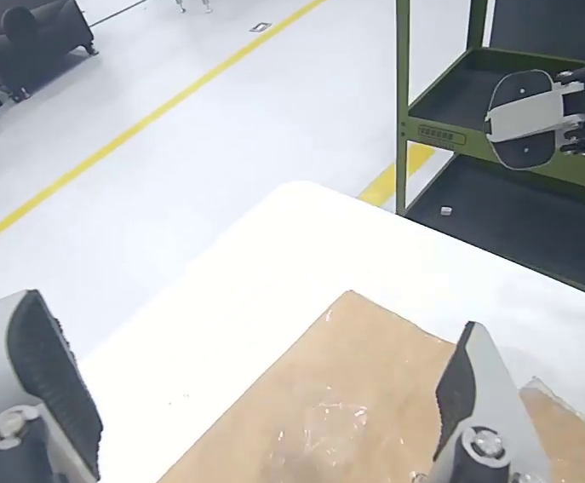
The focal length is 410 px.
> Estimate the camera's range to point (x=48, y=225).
176.3 centimetres
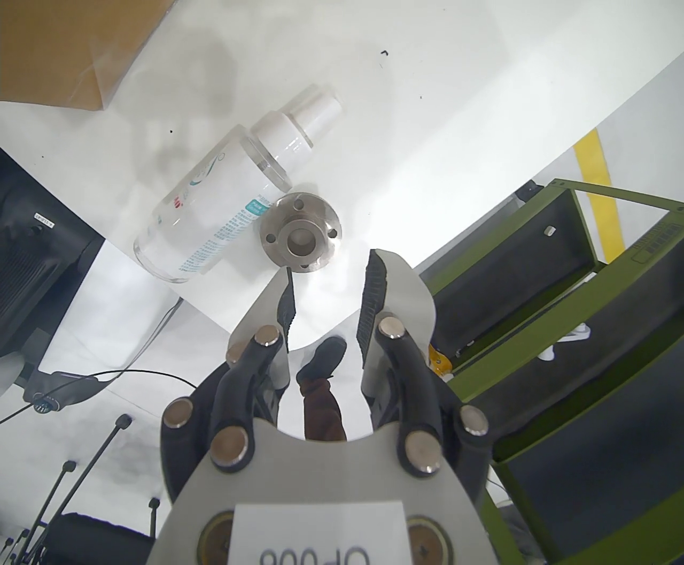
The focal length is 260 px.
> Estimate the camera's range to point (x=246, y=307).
20.7 centimetres
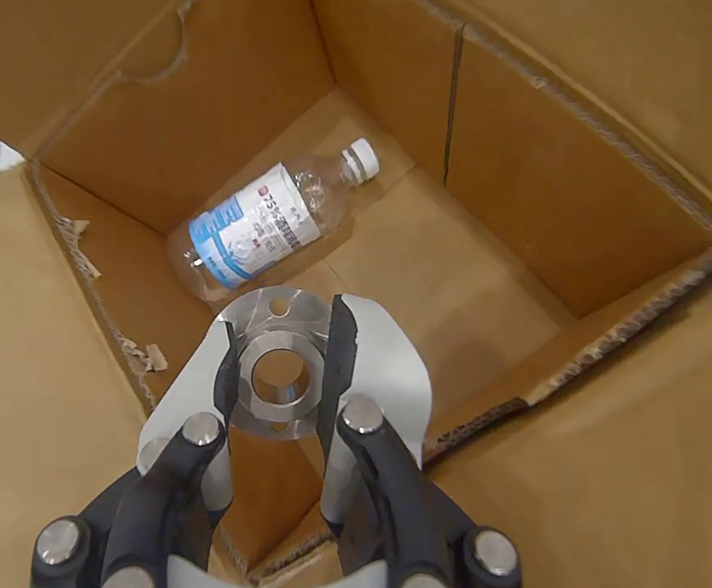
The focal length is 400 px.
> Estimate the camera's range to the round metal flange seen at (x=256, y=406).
11.9 centimetres
